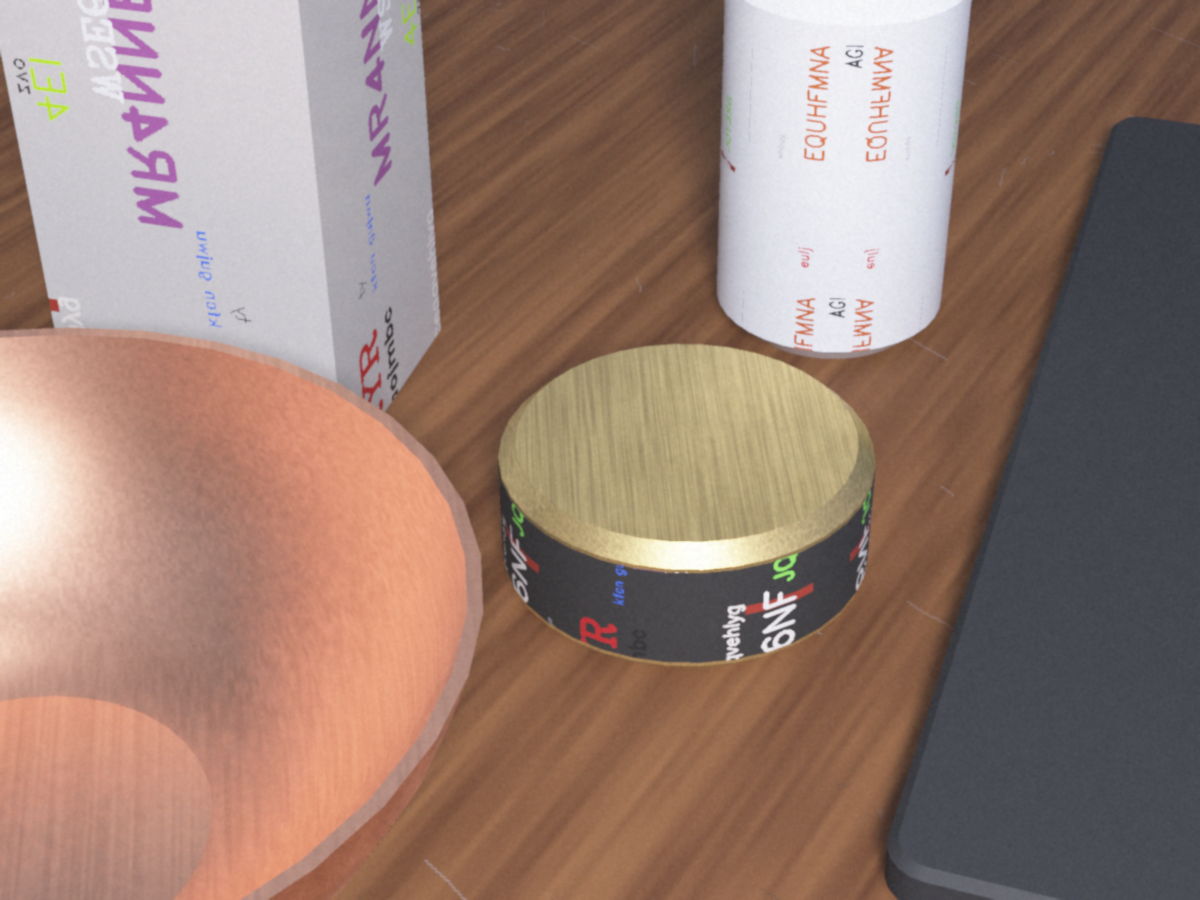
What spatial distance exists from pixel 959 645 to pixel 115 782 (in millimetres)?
179

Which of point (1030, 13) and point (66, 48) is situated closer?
point (66, 48)

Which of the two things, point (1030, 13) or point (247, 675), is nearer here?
point (247, 675)

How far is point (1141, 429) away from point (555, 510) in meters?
0.156

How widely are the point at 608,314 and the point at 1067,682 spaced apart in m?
0.192

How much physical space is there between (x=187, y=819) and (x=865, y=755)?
0.457 feet

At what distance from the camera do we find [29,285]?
23.10 inches

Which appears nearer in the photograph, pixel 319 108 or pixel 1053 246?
pixel 319 108

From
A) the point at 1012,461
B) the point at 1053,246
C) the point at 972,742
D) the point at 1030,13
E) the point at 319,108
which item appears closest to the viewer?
the point at 972,742

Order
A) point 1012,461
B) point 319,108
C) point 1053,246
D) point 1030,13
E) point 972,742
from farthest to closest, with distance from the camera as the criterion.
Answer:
point 1030,13 → point 1053,246 → point 1012,461 → point 319,108 → point 972,742

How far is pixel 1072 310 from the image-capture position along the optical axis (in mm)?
548

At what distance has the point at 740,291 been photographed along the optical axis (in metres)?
0.548

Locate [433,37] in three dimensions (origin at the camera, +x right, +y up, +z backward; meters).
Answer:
(-0.058, 0.145, -0.721)

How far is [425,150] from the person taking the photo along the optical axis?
1.736 ft

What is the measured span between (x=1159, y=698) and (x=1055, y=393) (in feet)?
0.369

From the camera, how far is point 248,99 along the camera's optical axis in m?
0.457

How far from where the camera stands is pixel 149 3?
45.1 centimetres

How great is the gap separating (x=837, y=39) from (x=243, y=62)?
0.142m

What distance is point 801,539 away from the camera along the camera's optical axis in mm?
436

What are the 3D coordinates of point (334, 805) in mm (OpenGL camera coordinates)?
(-51, -68, -394)

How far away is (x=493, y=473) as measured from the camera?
51.1 centimetres

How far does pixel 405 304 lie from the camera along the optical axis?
0.534 meters

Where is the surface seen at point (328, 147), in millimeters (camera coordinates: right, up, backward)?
(-62, 69, -468)
